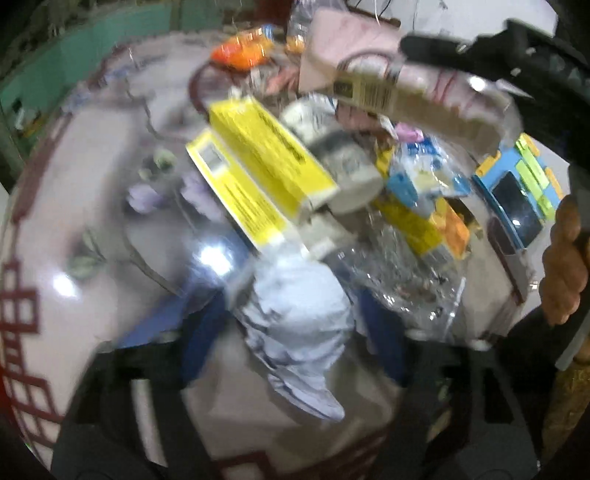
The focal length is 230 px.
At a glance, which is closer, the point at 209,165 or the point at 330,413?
the point at 330,413

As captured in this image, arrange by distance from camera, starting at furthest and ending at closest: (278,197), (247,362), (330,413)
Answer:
(278,197), (247,362), (330,413)

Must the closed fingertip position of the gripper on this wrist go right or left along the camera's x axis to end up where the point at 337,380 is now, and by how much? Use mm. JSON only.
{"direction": "right", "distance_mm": 30}

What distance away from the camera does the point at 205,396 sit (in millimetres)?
101

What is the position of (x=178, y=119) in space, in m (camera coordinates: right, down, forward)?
(-0.125, -0.122, 0.202)

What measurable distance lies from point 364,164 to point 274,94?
0.356 feet

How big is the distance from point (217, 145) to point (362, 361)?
0.197m

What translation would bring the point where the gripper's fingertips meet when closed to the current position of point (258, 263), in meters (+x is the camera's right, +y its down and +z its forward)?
(-0.023, -0.014, 0.016)

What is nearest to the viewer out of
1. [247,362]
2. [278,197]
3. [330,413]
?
[330,413]

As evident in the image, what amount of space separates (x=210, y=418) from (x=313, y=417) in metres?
0.066

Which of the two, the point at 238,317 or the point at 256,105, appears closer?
the point at 238,317

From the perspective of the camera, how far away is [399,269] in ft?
0.607

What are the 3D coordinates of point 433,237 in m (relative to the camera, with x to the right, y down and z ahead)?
(0.126, 0.006, 0.177)

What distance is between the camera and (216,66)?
0.287 meters

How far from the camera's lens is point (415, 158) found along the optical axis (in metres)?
0.184

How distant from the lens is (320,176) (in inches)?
5.65

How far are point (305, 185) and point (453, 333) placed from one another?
20.3 cm

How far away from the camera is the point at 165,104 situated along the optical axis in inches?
8.26

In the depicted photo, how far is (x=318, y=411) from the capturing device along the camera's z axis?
99mm

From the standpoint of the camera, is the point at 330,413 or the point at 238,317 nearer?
the point at 330,413

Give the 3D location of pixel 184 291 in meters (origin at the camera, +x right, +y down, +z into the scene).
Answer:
(-0.070, 0.038, 0.130)

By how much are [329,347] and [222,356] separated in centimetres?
6.4

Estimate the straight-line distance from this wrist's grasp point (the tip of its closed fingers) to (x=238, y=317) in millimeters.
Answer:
39

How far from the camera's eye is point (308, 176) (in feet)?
0.460

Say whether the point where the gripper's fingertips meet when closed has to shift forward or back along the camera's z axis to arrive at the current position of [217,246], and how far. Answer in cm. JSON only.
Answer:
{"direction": "forward", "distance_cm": 2.0}

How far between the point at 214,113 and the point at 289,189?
87 millimetres

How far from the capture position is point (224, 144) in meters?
0.163
